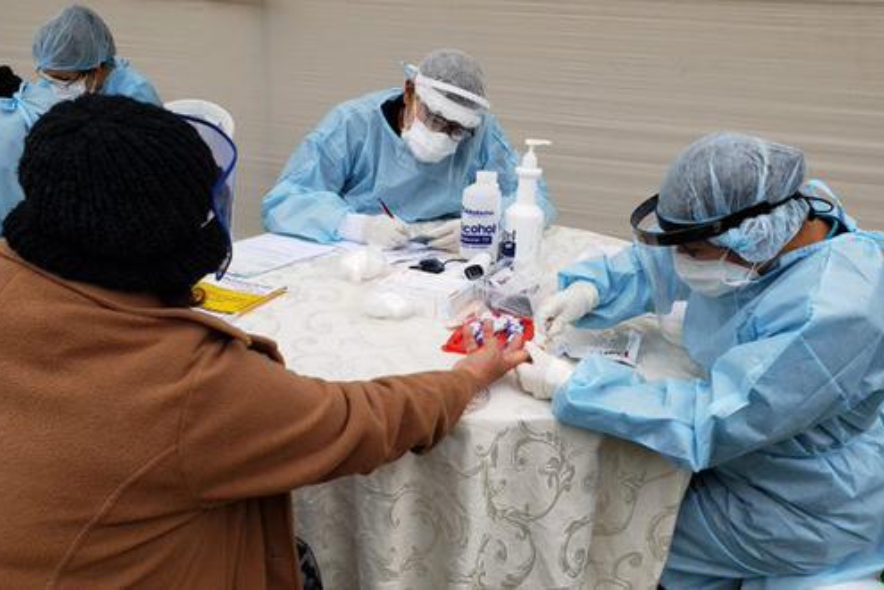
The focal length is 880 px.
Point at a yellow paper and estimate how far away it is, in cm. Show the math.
Position in the image: (234, 295)
Opposite edges: (204, 297), (283, 292)
Span in pixels = √((283 - 204)² + (297 - 292)²) = 79 px
Real span ≈ 13.2 cm
Depth = focal length · real span / span in pixels = 880 · 13.2 / 79 = 147.0 cm
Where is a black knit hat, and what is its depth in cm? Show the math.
Position in the image: (118, 197)
Opposite edges: (25, 149), (227, 252)
Span in pixels = √((227 - 25)² + (252 - 149)²) = 227 px
Real span ≈ 23.6 cm
Depth = focal length · real span / span in pixels = 880 · 23.6 / 227 = 91.5 cm
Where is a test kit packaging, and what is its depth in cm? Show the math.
Position in the image: (433, 292)
Opposite edges: (379, 281), (477, 301)
Span in pixels = √((477 - 379)² + (301 - 281)²) = 100 px
Real span ≈ 17.4 cm
Depth = focal length · real span / span in pixels = 880 · 17.4 / 100 = 153.1 cm
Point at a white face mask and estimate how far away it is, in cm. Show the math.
Position in the image: (711, 274)
Opposite edges: (674, 267), (750, 281)
Span in pixels = √((750 - 674)² + (281 - 267)²) = 77 px
Real span ≈ 11.4 cm
Depth = focal length · real span / span in pixels = 880 · 11.4 / 77 = 130.3 cm
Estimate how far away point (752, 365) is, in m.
1.147
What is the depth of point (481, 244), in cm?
169.7
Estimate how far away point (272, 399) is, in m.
0.975
